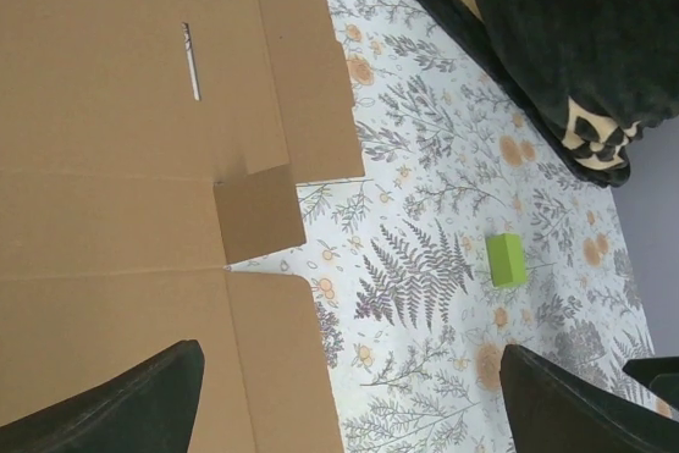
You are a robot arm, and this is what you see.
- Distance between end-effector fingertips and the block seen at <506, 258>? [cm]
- I'd put it at 40.1 centimeters.
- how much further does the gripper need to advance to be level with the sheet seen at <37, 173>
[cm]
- 15.1 centimeters from the fingertips.
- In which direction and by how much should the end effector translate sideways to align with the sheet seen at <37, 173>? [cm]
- Approximately 17.8 centimeters to the left.
